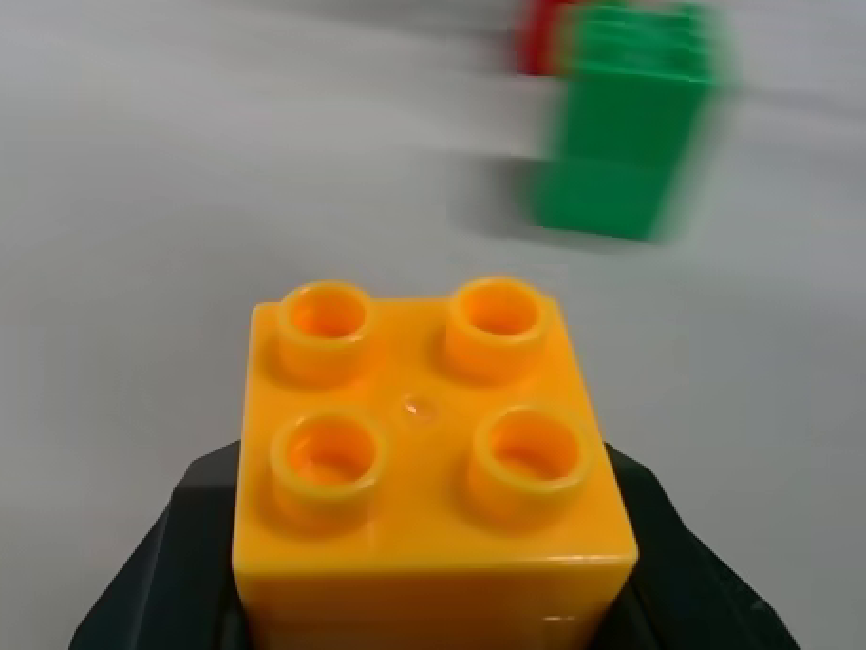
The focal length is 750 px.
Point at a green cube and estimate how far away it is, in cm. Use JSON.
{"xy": [627, 120], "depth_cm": 15.2}
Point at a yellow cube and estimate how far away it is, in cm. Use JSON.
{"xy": [430, 495], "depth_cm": 6.6}
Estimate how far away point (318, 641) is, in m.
0.068
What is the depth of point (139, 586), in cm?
7.0
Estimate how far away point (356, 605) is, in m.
0.065
